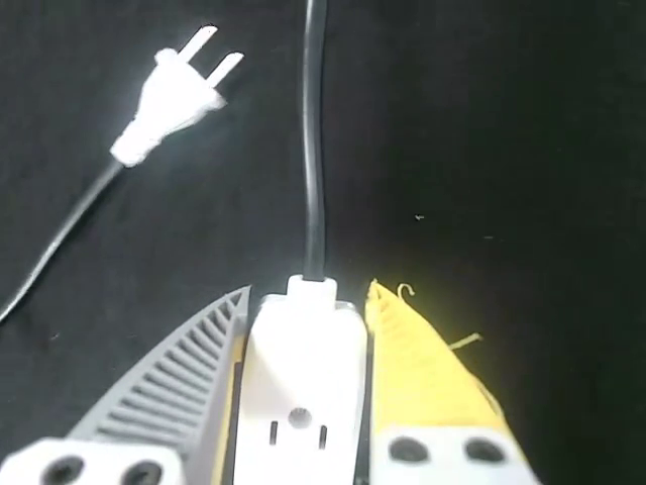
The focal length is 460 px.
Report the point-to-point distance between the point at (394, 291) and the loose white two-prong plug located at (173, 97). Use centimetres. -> 11 cm
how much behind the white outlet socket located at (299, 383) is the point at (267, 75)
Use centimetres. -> 5 cm
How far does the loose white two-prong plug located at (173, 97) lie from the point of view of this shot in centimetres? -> 16 cm
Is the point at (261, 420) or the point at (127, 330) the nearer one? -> the point at (261, 420)
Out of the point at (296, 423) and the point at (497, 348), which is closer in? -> the point at (296, 423)
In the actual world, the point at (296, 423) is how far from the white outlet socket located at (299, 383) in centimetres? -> 1 cm
